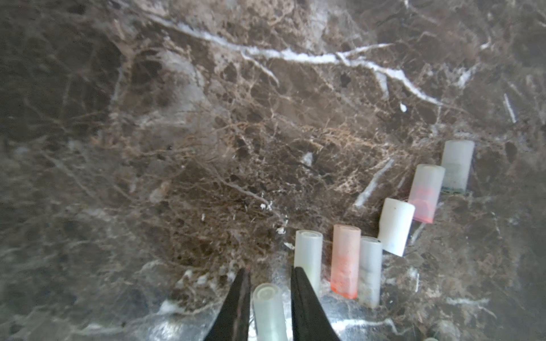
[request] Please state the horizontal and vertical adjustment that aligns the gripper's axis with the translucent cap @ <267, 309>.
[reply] left: 0 cm, down: 2 cm
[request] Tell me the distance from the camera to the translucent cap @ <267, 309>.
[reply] 10 cm
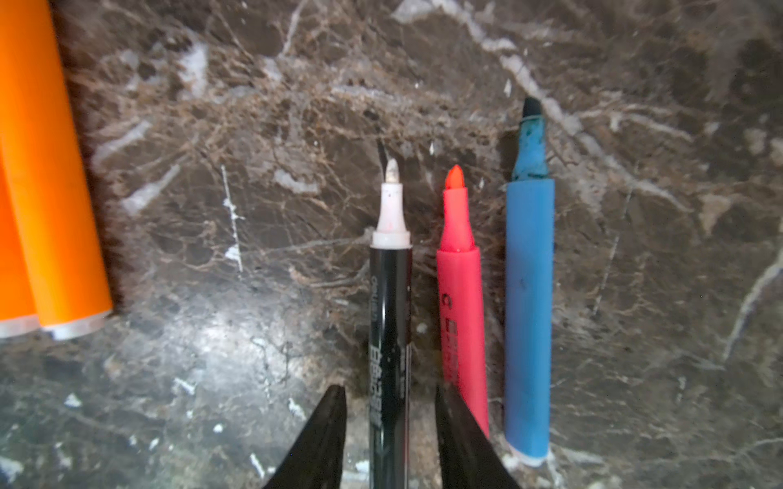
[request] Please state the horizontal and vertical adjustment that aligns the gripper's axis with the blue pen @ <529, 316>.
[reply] right: 5 cm, up: 2 cm
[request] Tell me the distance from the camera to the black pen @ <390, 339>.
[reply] 9 cm
